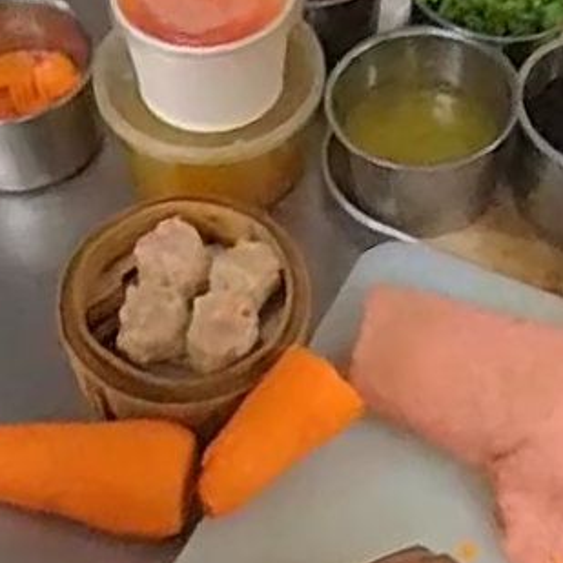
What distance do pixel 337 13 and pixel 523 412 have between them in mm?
315

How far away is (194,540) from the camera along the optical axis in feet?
1.850

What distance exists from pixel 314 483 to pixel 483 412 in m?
0.100

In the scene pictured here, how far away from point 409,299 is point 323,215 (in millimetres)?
121

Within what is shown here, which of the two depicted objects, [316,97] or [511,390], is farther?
[316,97]

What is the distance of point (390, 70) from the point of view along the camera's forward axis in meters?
0.715

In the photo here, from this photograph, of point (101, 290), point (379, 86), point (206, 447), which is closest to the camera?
point (206, 447)

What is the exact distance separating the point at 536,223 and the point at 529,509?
0.686 ft

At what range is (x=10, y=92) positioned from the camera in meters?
0.752

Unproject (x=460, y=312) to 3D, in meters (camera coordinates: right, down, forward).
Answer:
(0.105, 0.018, 0.615)

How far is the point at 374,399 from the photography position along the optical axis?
0.592 meters

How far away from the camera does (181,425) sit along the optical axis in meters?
0.579

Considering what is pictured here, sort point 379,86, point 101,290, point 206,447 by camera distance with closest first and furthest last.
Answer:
point 206,447, point 101,290, point 379,86

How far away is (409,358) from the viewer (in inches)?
23.59

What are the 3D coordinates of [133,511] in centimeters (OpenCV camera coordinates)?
(-7.9, 12.3, 57.1)

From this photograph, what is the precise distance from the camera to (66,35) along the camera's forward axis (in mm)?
728

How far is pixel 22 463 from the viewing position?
58.0 centimetres

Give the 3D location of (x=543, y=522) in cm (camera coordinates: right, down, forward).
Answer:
(13.9, 12.7, 56.0)

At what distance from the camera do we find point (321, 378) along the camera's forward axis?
570mm

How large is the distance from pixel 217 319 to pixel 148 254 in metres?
0.063

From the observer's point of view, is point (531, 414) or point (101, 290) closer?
point (531, 414)

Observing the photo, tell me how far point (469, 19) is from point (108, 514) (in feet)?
1.320

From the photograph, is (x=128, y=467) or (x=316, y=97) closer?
(x=128, y=467)
